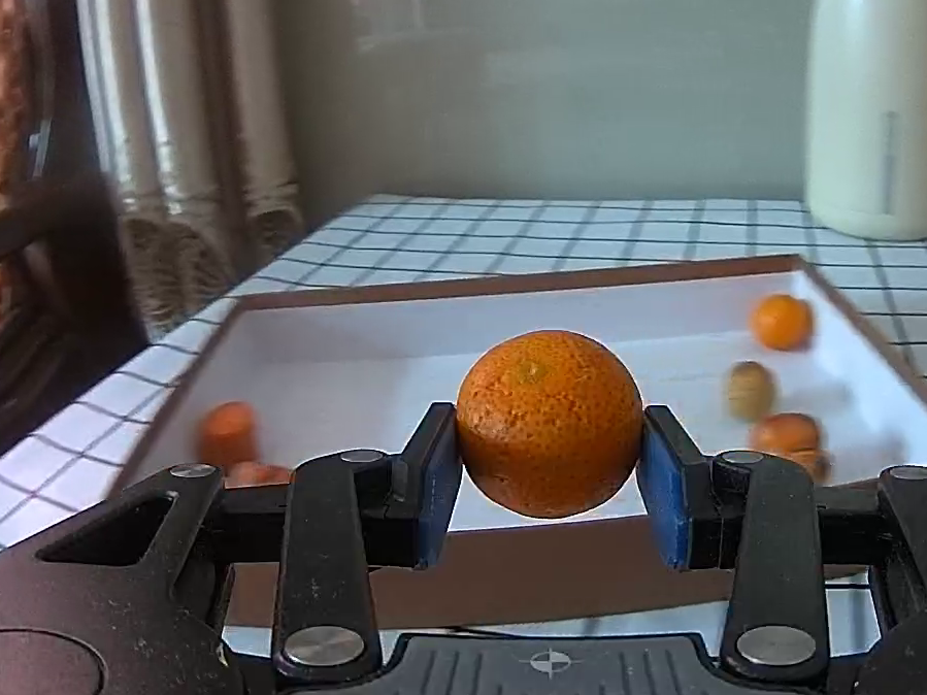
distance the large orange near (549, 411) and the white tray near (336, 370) The distance is about 0.326 meters.
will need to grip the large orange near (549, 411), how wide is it 0.034 meters
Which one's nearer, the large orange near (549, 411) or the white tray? the large orange
